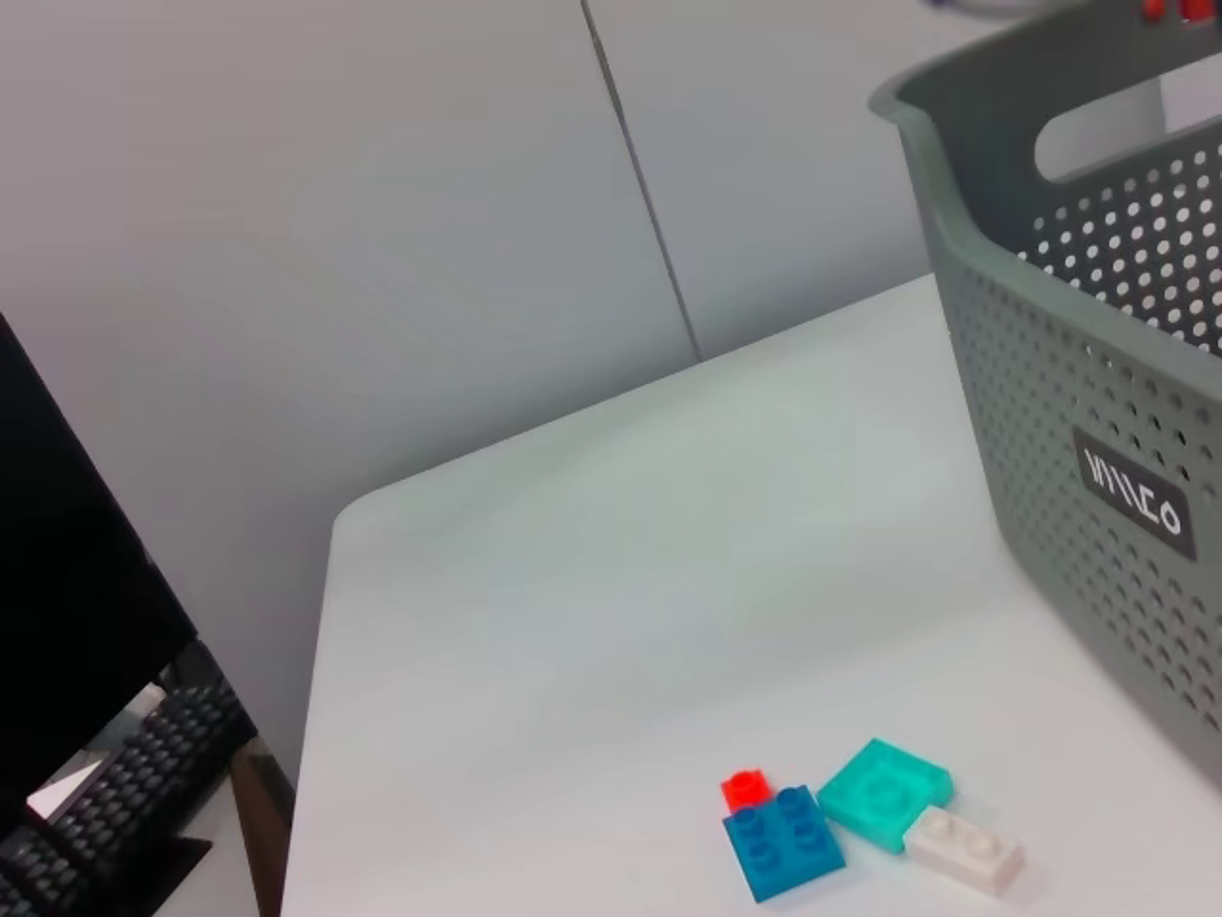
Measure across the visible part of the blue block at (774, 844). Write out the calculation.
Physical size ≈ 3.1 cm
Opposite edges: (740, 859), (826, 822)
Apparent size = √((826 - 740)² + (859 - 822)²) = 94 px
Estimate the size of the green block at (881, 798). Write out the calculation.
Physical size ≈ 3.4 cm
Opposite edges: (853, 829), (918, 759)
Apparent size = √((918 - 853)² + (829 - 759)²) = 96 px
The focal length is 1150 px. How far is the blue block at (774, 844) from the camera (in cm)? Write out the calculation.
Distance = focal length × physical size / apparent size = 1150 × 3.1 / 94 = 37.9 cm
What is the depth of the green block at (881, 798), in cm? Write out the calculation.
Distance = focal length × physical size / apparent size = 1150 × 3.4 / 96 = 40.7 cm
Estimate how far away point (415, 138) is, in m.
0.73
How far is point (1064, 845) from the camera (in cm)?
36.4
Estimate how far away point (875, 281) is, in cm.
84.7
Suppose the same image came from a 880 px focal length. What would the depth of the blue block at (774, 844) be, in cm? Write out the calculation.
Distance = focal length × physical size / apparent size = 880 × 3.1 / 94 = 29.0 cm
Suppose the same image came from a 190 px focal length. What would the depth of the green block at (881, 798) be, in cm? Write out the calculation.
Distance = focal length × physical size / apparent size = 190 × 3.4 / 96 = 6.7 cm
